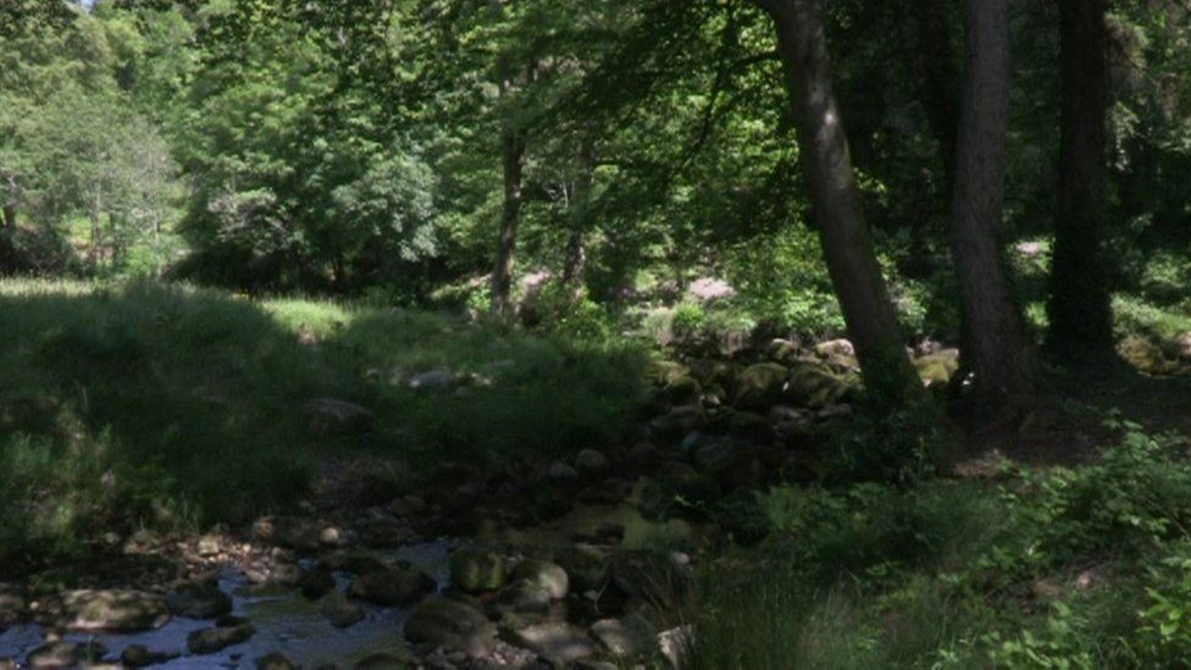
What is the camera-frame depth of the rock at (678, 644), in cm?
542.2
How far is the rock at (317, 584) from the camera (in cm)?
1100.8
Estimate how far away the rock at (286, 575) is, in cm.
1138.3
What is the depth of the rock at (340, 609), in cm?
1025.8
